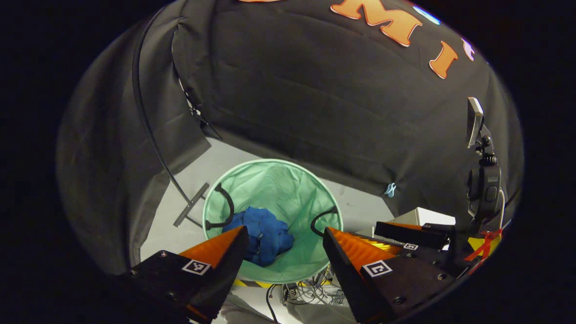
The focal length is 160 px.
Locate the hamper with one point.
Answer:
(250, 180)

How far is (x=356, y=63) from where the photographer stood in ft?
1.53

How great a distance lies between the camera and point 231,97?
676 mm

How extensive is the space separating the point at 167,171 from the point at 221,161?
0.47 metres

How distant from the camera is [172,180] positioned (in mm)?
407

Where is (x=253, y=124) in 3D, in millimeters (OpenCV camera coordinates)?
(-186, -229, 802)

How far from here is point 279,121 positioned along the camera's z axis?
0.77 meters

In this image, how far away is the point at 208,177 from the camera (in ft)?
2.45

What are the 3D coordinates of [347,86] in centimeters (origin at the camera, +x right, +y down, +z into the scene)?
(25.4, -36.9, 56.8)

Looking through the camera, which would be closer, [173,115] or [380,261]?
[380,261]

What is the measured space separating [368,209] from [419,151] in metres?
0.63

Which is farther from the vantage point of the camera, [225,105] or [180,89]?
[225,105]

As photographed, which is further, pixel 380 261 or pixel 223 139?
pixel 223 139

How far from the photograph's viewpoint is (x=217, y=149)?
0.88 meters

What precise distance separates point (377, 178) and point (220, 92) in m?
1.21

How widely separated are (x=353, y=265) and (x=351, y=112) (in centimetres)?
73.6

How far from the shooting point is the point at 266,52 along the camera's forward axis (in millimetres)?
475

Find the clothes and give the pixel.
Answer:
(264, 237)

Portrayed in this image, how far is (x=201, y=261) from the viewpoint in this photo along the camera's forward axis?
75mm
